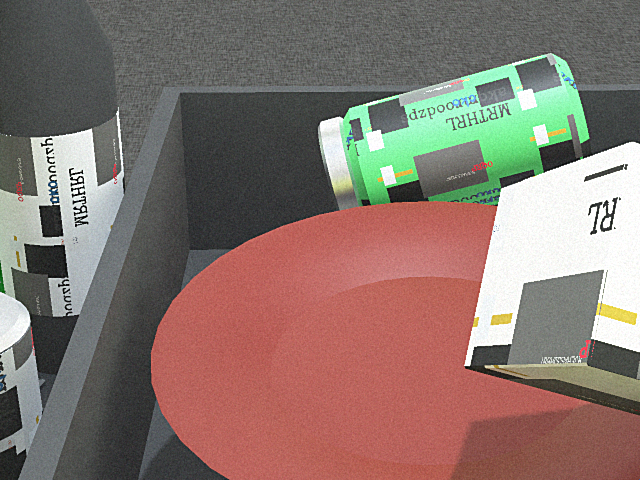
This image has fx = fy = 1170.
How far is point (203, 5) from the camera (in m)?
4.610
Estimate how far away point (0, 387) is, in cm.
49.4
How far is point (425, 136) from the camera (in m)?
0.642
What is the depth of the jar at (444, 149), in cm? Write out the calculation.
True size: about 14.4 cm
Endpoints: (328, 182), (582, 112)
Apparent size = sqrt((582 - 328)^2 + (182 - 112)^2) = 263 px
Distance from the camera = focal length * true size / apparent size = 1170 * 14.4 / 263 = 64.1 cm
